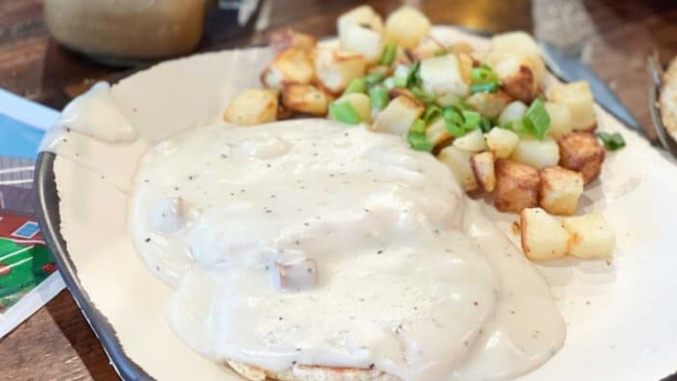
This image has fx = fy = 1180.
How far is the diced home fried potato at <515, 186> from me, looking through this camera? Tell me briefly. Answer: Estimated at 0.430 m.
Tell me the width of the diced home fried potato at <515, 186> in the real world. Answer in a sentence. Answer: My estimate is 0.019 m.
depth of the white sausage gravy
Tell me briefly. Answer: 0.379 m or so.
